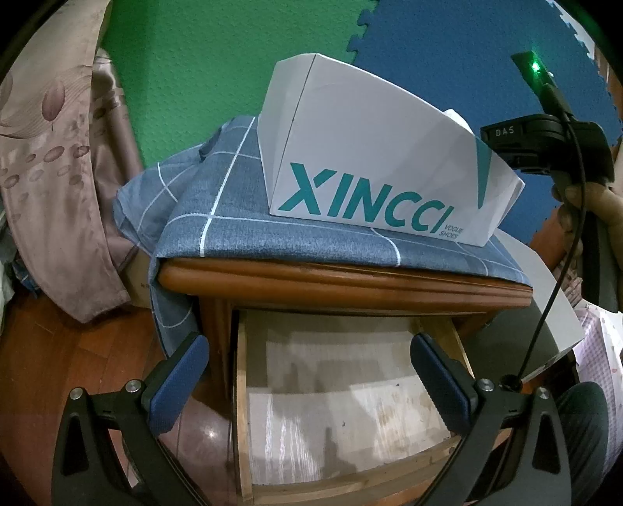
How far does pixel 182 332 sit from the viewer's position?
0.656 feet

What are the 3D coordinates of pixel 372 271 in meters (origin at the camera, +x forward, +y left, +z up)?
(0.157, -0.042, -0.004)

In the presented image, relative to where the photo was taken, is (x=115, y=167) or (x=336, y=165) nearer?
(x=336, y=165)

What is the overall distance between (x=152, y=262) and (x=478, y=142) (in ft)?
0.823

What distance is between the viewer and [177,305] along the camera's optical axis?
17.2 centimetres

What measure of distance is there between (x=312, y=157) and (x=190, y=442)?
22.32 inches

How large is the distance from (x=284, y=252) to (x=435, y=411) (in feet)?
1.271

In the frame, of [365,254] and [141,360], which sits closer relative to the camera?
[365,254]

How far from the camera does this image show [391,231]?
202 millimetres

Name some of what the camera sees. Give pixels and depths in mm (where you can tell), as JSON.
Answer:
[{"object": "blue checked cloth", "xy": [234, 210], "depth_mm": 155}, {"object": "patterned curtain", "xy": [47, 164]}, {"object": "white shoe box", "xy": [351, 164], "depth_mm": 147}]

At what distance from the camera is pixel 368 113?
0.121 m

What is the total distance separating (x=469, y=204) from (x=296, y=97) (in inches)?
7.44

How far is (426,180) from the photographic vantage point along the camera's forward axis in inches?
6.51

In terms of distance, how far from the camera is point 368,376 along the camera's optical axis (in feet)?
1.095

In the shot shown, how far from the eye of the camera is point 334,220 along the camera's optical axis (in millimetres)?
181

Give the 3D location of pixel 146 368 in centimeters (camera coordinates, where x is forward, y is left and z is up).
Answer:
(44.7, 39.8, -25.3)

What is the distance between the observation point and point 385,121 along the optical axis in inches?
4.94
